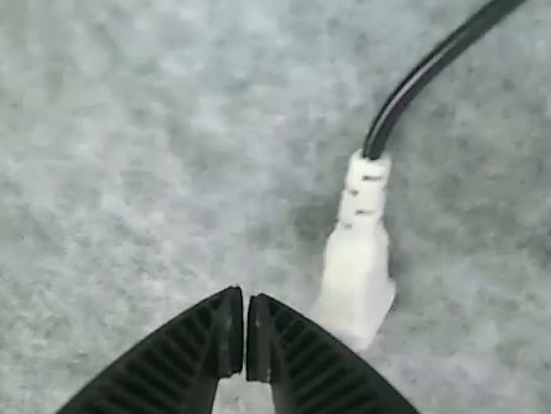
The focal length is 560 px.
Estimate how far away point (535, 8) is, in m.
0.093
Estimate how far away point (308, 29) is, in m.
0.100
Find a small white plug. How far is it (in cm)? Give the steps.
Position in the image: (358, 289)
Edges: (327, 244), (388, 257)
Span in pixels = sqrt((388 - 327)^2 + (257 - 244)^2) = 62 px
Real span: about 1.4 cm
Distance = focal length * real span / span in pixels = 560 * 1.4 / 62 = 12.6 cm
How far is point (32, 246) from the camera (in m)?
0.144
